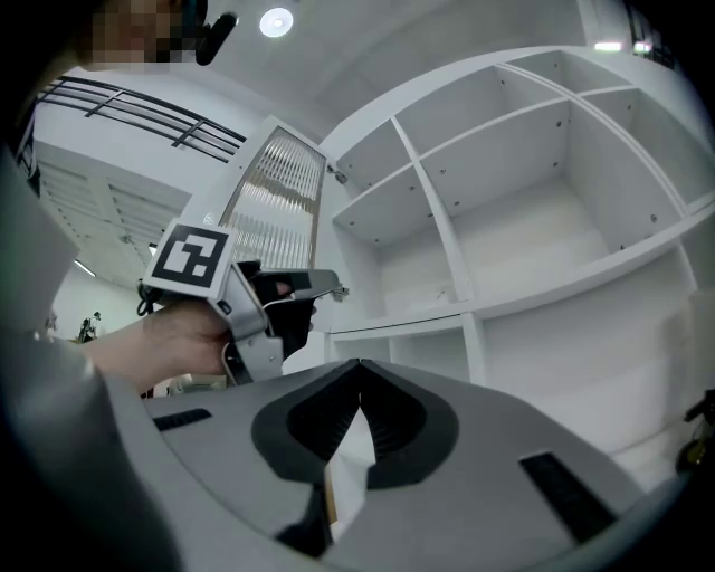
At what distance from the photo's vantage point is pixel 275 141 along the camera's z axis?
39.3 centimetres

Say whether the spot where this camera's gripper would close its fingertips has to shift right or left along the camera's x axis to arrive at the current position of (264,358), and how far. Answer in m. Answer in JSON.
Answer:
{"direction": "left", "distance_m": 0.070}

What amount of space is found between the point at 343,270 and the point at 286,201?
0.234 metres

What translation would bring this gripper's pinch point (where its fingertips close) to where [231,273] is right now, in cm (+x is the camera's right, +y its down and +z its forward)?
(-8.6, -6.0, 0.0)

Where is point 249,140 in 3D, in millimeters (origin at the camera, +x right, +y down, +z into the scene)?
(-295, -383, 326)

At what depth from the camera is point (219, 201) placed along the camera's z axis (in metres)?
0.253

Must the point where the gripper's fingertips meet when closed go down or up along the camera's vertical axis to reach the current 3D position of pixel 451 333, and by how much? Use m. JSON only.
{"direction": "down", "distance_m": 0.083}

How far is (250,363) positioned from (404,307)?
46.5 centimetres

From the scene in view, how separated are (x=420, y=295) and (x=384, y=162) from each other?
551mm

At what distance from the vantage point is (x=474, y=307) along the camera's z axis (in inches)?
7.55

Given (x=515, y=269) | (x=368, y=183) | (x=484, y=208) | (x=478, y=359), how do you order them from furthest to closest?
(x=368, y=183) > (x=484, y=208) > (x=515, y=269) > (x=478, y=359)

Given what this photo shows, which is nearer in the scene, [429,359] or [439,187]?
[439,187]

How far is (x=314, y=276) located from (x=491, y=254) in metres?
0.459

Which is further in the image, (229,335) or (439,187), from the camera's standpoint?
(439,187)

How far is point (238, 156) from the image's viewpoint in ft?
0.972

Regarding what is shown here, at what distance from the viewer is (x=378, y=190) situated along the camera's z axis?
39.1 cm

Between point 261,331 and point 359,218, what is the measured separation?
441 mm

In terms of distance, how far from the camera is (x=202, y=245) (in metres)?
0.098

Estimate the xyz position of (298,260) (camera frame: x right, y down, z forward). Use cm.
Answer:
(-13.3, -4.7, 36.0)

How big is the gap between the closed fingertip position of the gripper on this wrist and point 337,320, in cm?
29.3

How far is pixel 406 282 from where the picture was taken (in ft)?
1.758

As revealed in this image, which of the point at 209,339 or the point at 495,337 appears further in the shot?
the point at 495,337

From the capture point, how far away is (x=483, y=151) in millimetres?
264

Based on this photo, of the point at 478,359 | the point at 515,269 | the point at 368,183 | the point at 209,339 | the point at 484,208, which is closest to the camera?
the point at 209,339

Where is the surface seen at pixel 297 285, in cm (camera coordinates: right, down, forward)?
(-6.1, 0.3, 16.2)

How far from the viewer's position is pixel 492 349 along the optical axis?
341 mm

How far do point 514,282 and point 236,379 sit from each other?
54.1cm
